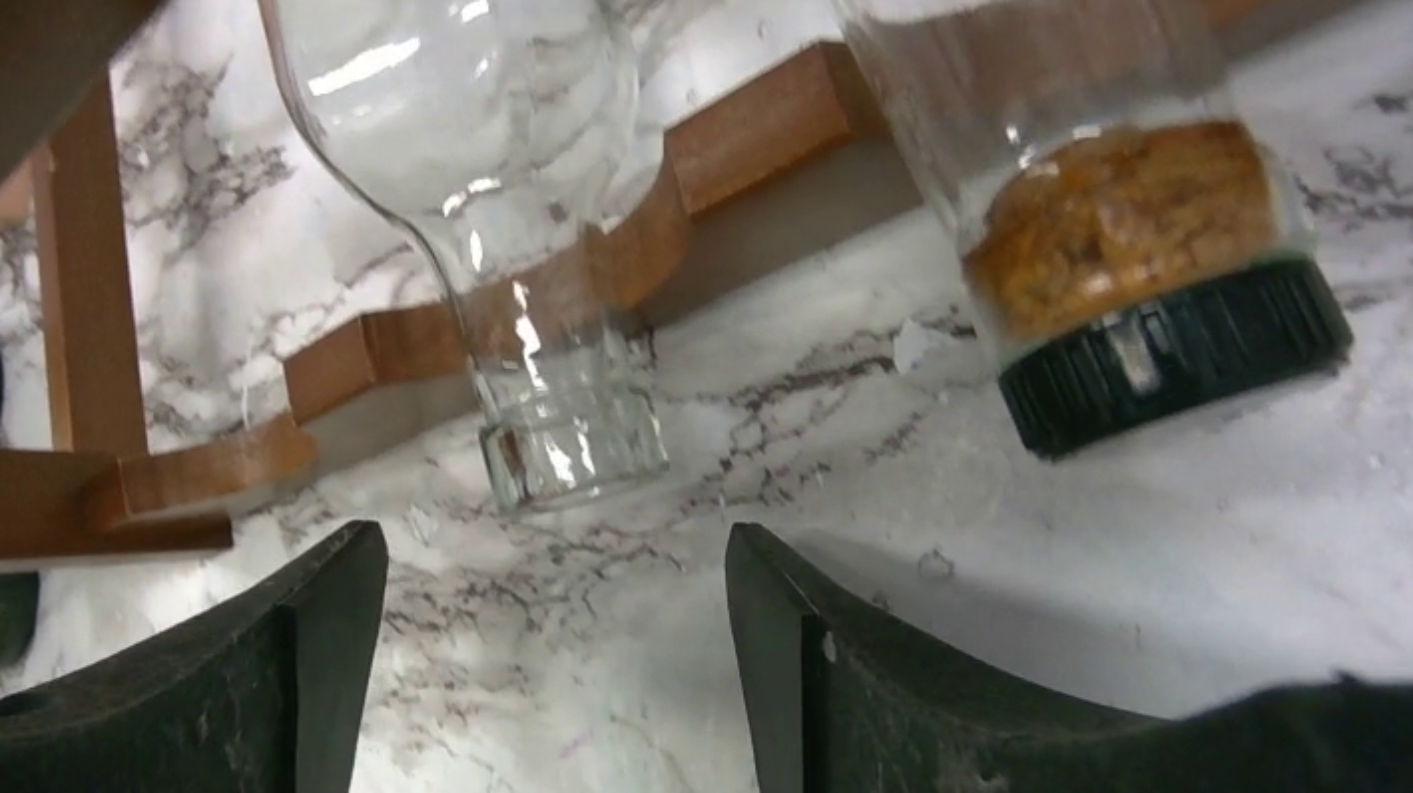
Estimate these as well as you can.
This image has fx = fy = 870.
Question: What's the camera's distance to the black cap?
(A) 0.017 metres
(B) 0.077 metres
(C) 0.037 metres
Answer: B

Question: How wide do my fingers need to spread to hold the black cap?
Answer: 0.010 metres.

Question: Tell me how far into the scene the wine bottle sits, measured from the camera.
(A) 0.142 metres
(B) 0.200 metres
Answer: A

